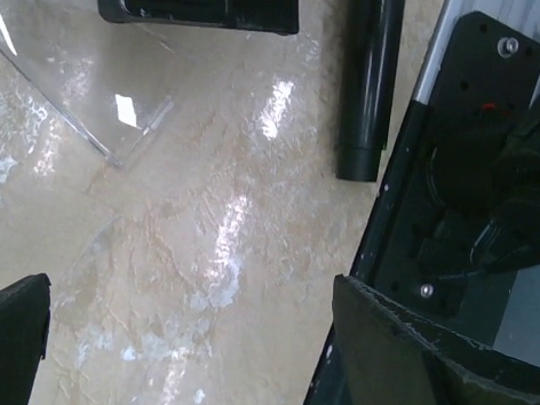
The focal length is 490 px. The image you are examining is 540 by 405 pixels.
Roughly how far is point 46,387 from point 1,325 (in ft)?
0.653

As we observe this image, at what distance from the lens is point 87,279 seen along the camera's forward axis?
276 millimetres

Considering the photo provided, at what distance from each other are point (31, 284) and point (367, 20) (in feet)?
0.807

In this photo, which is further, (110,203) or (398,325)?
(110,203)

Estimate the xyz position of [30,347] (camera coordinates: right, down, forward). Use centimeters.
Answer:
(-6.3, 3.8, 12.3)

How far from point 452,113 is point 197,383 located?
9.53 inches

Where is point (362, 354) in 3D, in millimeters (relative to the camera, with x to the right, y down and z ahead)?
(22, 36, 120)

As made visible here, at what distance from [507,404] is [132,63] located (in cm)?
25.9

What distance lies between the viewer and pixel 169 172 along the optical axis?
0.288 m

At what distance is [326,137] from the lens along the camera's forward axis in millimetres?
322

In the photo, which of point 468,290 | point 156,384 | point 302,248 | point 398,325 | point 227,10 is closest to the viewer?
point 398,325

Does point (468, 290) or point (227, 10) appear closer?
point (227, 10)

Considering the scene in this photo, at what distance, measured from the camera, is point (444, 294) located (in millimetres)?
348

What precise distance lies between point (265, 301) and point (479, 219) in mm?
141

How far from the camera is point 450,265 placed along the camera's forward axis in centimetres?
33.3

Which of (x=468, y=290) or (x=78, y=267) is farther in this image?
(x=468, y=290)

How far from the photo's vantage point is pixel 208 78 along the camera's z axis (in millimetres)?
291

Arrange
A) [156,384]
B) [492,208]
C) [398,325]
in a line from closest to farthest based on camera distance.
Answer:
[398,325] → [492,208] → [156,384]

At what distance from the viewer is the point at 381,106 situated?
302 millimetres

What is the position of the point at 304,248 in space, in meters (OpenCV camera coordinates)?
(0.021, 0.030, 0.323)

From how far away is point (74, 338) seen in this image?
27.6cm

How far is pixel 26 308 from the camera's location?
121mm

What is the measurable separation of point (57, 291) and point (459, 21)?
0.308 metres
